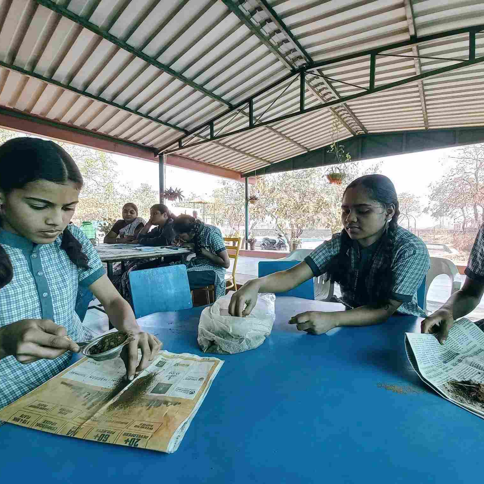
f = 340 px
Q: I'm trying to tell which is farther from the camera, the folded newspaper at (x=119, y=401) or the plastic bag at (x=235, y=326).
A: The plastic bag.
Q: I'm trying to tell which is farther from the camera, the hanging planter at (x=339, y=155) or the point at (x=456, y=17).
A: The hanging planter at (x=339, y=155).
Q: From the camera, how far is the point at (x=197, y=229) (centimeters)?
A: About 195cm.
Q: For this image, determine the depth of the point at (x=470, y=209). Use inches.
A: About 153in.
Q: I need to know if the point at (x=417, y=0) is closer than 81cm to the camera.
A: No.
